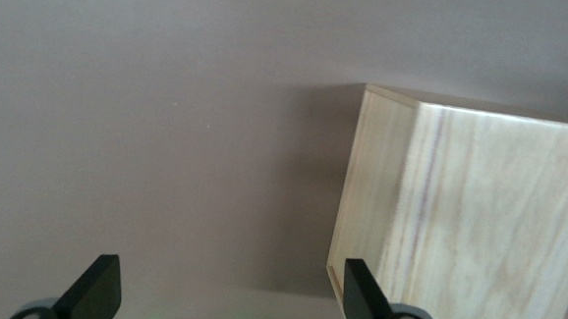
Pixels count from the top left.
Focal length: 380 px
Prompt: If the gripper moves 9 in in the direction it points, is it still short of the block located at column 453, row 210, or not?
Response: Yep

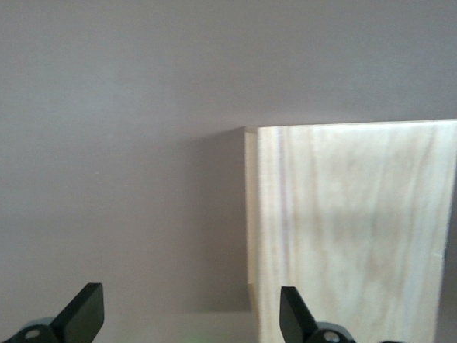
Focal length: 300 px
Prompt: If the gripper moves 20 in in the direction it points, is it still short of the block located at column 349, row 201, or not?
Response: Nope

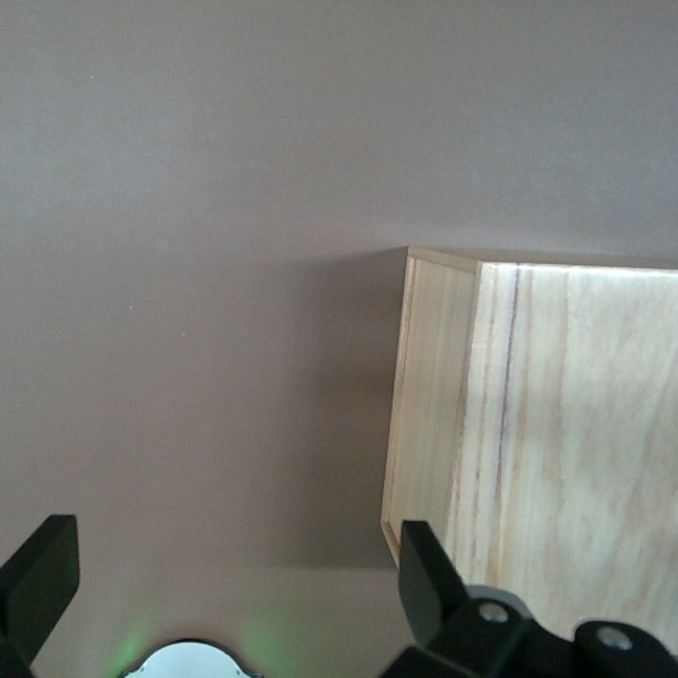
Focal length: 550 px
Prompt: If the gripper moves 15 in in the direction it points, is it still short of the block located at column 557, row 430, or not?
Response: Nope

